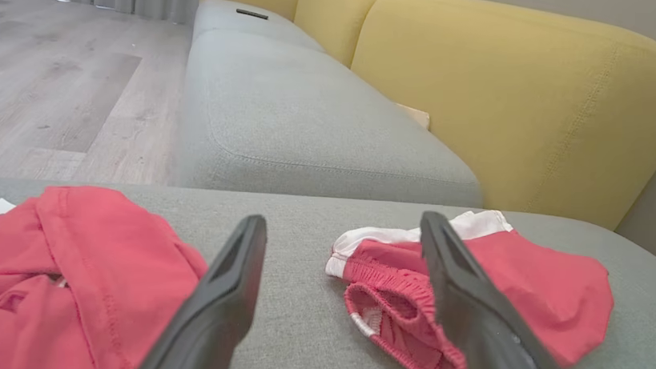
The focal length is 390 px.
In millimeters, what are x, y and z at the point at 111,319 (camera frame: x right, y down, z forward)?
(-92, 58, 167)

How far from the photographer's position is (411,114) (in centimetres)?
110.4

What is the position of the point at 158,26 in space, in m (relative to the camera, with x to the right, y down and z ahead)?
(-1.262, -1.177, 2.954)

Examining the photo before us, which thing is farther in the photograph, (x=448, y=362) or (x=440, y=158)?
(x=440, y=158)

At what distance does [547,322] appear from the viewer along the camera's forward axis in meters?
0.298

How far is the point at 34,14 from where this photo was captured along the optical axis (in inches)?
94.06

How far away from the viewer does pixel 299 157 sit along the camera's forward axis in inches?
24.75

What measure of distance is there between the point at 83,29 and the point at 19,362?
2.801 m

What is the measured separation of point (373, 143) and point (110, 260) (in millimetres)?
561

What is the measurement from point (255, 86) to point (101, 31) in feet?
7.023

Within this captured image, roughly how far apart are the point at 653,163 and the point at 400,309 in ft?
2.644

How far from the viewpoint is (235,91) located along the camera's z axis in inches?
31.06

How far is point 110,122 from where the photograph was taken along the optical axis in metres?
1.326

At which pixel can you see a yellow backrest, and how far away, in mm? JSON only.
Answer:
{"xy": [509, 87], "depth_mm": 807}

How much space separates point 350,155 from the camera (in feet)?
2.199

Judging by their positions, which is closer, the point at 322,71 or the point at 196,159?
the point at 196,159

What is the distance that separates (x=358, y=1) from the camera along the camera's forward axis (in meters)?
1.641

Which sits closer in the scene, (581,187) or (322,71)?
(581,187)
